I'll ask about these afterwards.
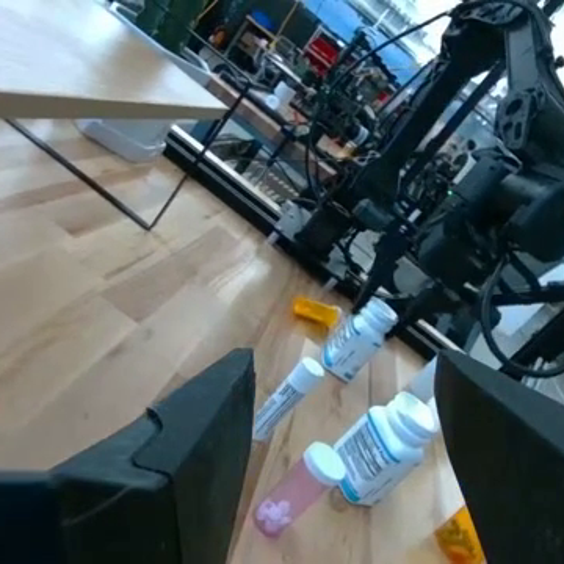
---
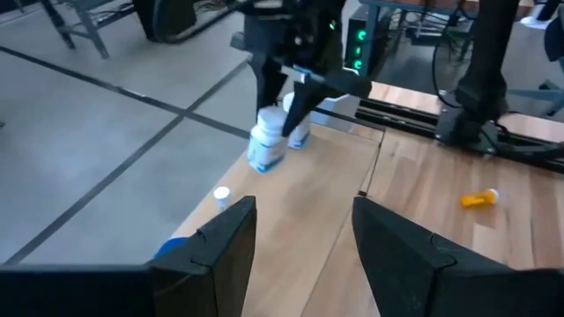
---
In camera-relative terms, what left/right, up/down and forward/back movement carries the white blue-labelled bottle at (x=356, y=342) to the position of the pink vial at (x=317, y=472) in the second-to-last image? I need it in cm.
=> 4.4 cm left; 4.7 cm down; 23.9 cm back.
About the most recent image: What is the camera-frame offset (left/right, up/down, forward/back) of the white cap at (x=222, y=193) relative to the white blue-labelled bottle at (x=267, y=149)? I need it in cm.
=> 5.0 cm left; 5.5 cm down; 6.6 cm back.
